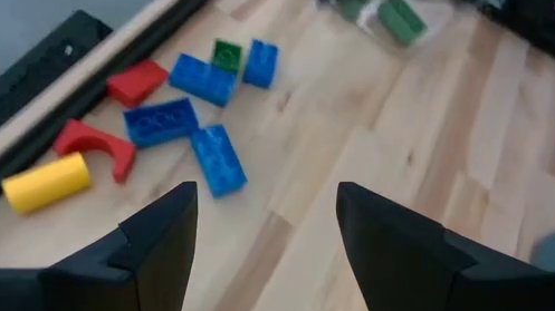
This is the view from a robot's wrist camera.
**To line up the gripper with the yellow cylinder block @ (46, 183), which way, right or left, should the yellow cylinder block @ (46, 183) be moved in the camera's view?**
right

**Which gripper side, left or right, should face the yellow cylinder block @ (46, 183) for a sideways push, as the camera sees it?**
left

